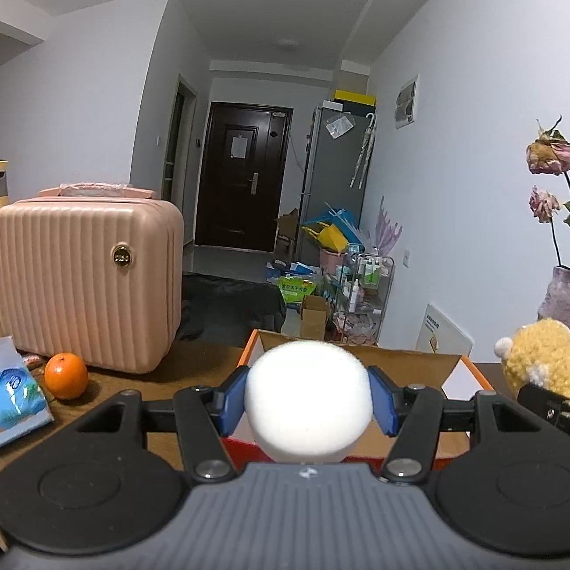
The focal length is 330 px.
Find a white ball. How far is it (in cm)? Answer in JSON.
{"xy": [308, 400], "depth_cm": 12.3}
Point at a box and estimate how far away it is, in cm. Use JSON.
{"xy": [426, 364], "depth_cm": 47.9}
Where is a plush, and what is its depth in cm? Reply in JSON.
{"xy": [555, 364], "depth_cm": 15.7}
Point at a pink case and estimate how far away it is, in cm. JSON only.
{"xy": [86, 281], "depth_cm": 34.6}
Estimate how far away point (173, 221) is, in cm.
41.1
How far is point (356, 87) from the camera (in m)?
3.106
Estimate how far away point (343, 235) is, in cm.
257.0
